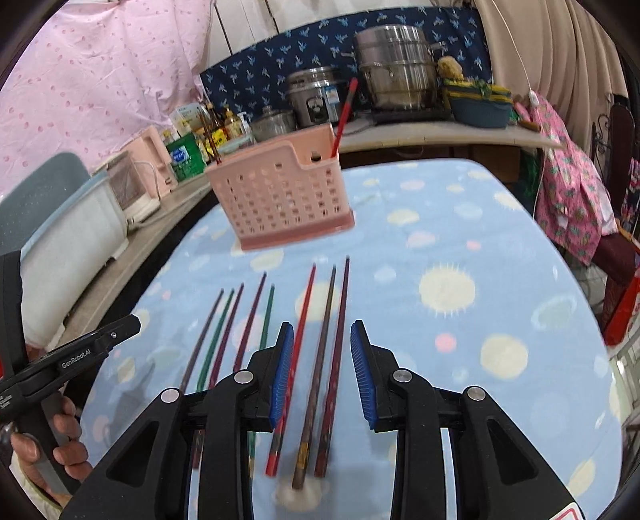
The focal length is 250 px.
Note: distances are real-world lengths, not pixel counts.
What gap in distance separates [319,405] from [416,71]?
2.952 feet

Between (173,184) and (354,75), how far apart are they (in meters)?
0.919

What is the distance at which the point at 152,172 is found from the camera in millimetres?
628

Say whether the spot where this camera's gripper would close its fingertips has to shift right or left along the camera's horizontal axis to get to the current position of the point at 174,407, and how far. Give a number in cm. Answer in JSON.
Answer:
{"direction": "left", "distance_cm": 4.6}

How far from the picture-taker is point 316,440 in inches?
6.31

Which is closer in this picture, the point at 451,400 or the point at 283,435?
the point at 451,400

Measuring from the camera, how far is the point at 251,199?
1.077 ft

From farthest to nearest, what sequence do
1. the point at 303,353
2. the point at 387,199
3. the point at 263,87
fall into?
the point at 263,87 → the point at 387,199 → the point at 303,353

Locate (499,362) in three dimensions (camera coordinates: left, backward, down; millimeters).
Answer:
(-149, -158, 78)

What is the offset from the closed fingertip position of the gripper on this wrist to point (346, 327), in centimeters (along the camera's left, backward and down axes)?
(-2.3, -10.6, 2.0)

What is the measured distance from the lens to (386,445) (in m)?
0.144

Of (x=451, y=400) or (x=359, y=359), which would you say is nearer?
(x=451, y=400)

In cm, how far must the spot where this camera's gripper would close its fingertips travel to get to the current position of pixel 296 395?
10.1

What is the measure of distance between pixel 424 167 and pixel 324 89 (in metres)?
0.569

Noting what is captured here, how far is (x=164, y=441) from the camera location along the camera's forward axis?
44 mm

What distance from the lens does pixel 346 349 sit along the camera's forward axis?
0.217 m

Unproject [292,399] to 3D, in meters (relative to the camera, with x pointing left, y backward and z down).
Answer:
(0.025, -0.193, 0.112)

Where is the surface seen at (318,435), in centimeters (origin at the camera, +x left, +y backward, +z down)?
(0.3, -16.3, 13.0)

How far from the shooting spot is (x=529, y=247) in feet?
0.759

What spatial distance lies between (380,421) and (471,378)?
0.485 ft

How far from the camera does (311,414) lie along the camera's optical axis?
0.177m

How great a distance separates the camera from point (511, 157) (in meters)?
0.582

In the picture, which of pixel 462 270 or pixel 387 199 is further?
pixel 387 199

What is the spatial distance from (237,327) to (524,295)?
31.9 cm

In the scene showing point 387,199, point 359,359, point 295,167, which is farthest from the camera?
point 387,199

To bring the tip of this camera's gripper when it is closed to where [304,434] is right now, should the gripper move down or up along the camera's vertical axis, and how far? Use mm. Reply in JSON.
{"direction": "down", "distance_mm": 94}

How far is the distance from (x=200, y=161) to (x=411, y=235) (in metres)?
0.805
